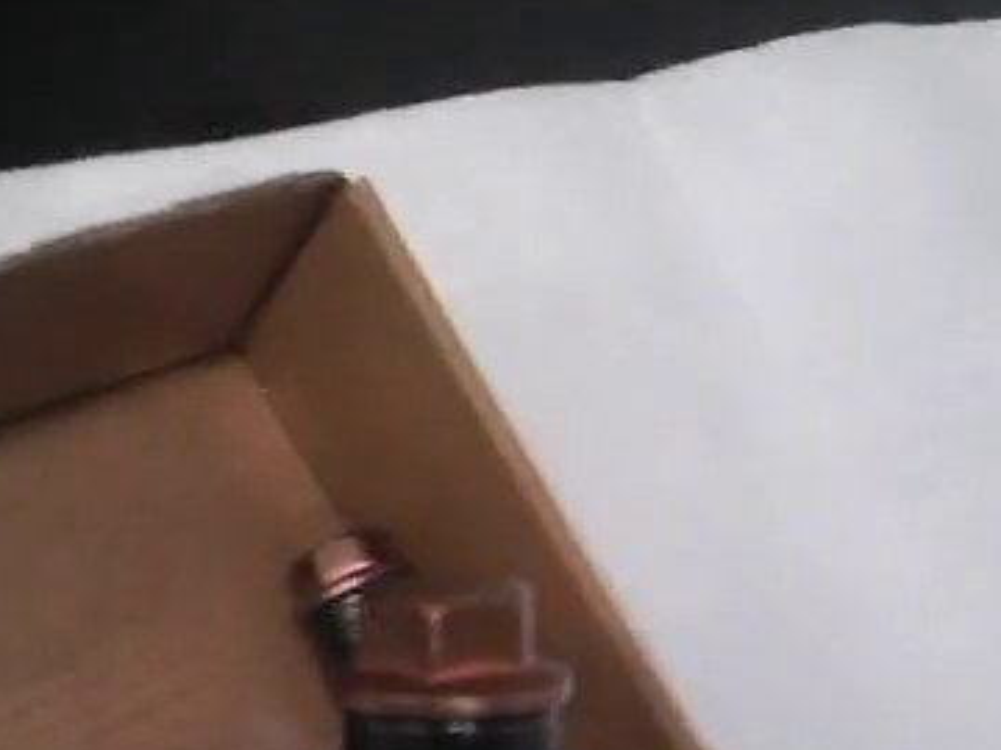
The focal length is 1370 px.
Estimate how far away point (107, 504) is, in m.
0.192
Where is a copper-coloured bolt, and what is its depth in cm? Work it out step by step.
Location: (440, 656)
Edges: (358, 656), (536, 651)
Apparent span = sqrt((536 - 358)^2 + (656 - 651)^2) = 178 px
Actual span: about 1.4 cm
Depth = focal length * actual span / apparent span = 1370 * 1.4 / 178 = 10.8 cm
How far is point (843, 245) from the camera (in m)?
0.264
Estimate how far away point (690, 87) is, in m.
0.262
